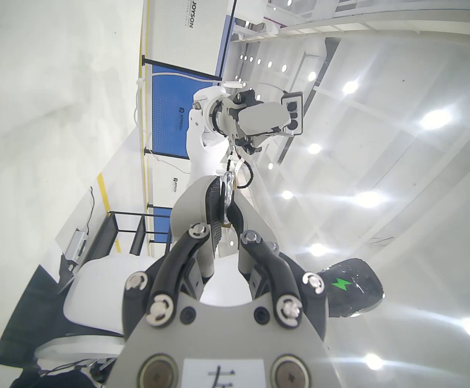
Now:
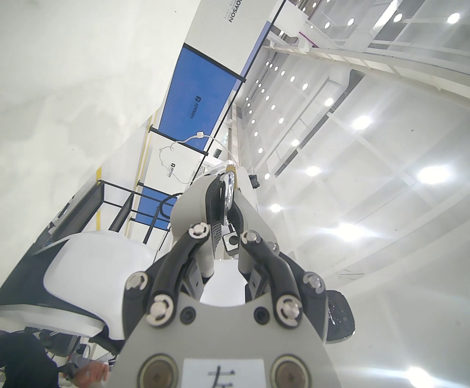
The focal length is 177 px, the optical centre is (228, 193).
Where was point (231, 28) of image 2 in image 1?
[193, 33]
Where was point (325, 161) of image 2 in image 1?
[324, 135]
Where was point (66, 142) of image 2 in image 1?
[37, 174]
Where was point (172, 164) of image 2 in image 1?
[175, 179]
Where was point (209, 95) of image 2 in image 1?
[191, 103]
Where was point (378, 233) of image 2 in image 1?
[396, 193]
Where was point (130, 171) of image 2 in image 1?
[137, 196]
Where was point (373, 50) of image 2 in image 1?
[342, 13]
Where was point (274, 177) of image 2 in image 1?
[278, 165]
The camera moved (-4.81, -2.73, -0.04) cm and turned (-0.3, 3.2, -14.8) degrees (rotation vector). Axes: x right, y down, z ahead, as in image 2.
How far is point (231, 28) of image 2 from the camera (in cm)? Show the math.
Same point in image 1: (193, 33)
Lens distortion: too large to triangulate
Depth: about 217.6 cm
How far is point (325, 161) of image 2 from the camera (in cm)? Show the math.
Same point in image 1: (324, 135)
Lens distortion: small
With the camera's turn undone = (324, 135) rotated by (0.3, -3.2, 14.8) degrees = (323, 160)
Disparity in x = 323 - 325 = -2 px, too small to triangulate
Depth: about 656.9 cm
